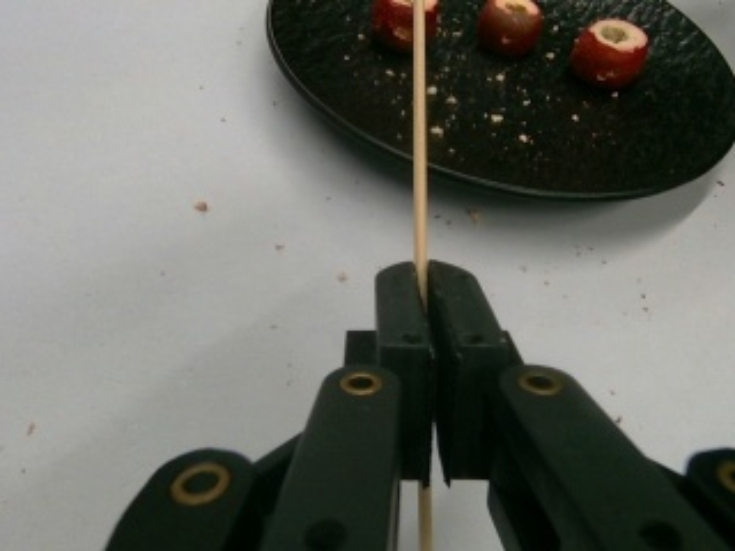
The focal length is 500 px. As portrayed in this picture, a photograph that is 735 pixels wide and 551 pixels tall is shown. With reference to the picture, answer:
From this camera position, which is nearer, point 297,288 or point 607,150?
point 297,288

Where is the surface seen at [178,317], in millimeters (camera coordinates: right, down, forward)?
(-56, 13, 149)

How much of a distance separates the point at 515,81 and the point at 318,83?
0.093m

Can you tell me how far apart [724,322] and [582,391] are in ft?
0.447

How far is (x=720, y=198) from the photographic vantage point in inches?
8.05

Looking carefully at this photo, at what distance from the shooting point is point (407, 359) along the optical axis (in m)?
0.077

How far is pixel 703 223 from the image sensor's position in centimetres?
19.5

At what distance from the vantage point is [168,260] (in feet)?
0.525

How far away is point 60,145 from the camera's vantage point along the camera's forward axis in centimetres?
18.5

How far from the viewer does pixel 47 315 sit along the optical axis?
0.477 ft

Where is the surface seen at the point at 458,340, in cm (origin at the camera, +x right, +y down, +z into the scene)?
(1.4, 1.0, 7.6)

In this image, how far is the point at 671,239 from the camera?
0.188 metres

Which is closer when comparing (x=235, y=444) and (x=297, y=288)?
(x=235, y=444)

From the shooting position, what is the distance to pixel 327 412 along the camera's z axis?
0.214ft

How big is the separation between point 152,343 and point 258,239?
0.047 meters

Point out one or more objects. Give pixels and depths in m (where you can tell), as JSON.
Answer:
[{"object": "plate", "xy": [573, 148], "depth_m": 0.194}, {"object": "skewer", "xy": [419, 173]}]

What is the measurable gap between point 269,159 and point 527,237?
0.330ft

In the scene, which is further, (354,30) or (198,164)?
(354,30)
